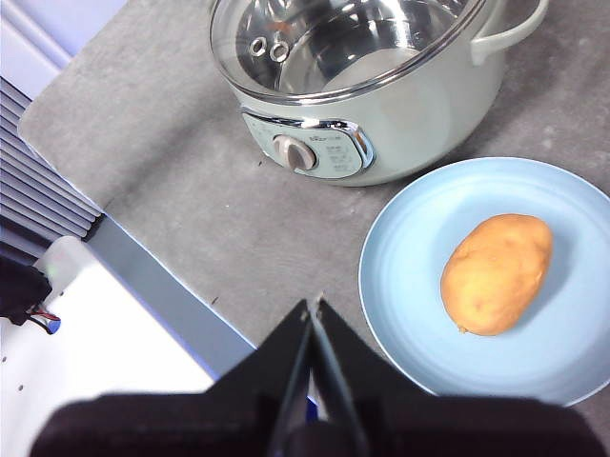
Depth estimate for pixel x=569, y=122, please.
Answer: It's 37.9 centimeters away.
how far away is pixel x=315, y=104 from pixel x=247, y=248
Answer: Estimated: 18.5 centimeters.
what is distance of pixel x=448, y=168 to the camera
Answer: Roughly 37.0 centimeters.
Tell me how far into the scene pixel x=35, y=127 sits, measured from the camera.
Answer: Somewhere near 68.3 centimeters.
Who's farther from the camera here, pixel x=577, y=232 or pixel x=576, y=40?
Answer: I think pixel x=576, y=40.
